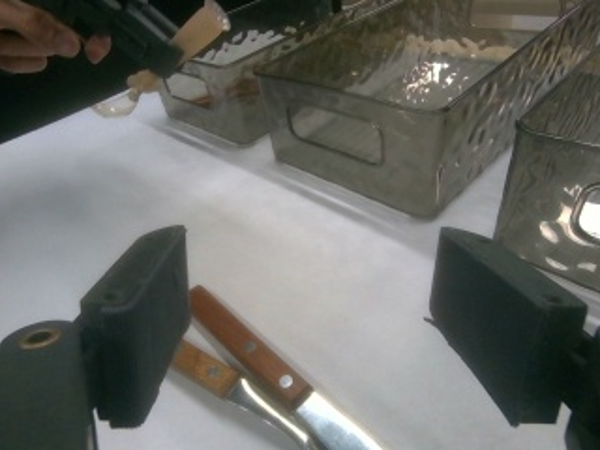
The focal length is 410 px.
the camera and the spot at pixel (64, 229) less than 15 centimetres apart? No.
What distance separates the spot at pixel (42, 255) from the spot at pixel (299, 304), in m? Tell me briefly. From the spot at pixel (42, 255) to the spot at pixel (299, 304) it is 0.209 metres.
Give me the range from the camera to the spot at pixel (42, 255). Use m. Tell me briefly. The spot at pixel (42, 255) has a depth from the camera of 0.297 metres.
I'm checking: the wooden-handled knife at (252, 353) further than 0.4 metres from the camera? No.
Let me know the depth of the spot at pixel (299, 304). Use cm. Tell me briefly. Measured from the camera, the spot at pixel (299, 304) is 23.0 centimetres away.
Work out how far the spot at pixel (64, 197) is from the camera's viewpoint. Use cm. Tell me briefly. The range from the camera to the spot at pixel (64, 197) is 35.7 centimetres.
